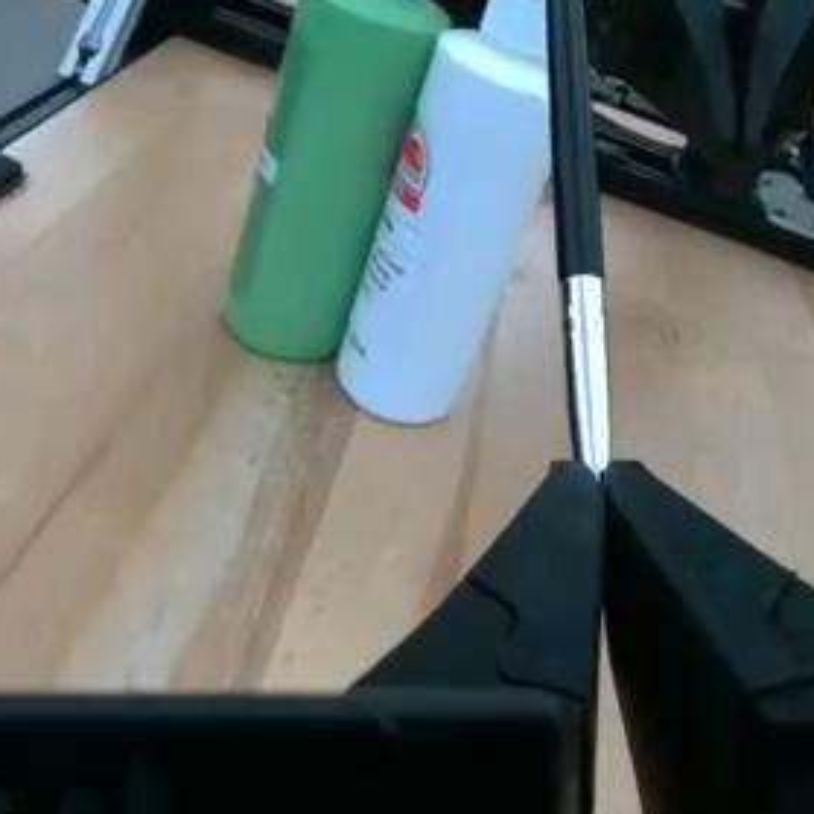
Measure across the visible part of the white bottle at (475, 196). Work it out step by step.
Actual size ≈ 4.5 cm
Edges: (398, 171), (532, 215)
Apparent size = √((532 - 398)² + (215 - 171)²) = 141 px
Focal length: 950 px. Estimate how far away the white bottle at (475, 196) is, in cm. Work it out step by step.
Distance from the camera = focal length × actual size / apparent size = 950 × 4.5 / 141 = 30.3 cm
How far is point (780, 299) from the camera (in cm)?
56.7
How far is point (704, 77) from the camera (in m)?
0.29
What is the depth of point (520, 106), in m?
0.28
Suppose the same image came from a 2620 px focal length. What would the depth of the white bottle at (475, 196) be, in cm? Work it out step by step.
Distance from the camera = focal length × actual size / apparent size = 2620 × 4.5 / 141 = 83.6 cm
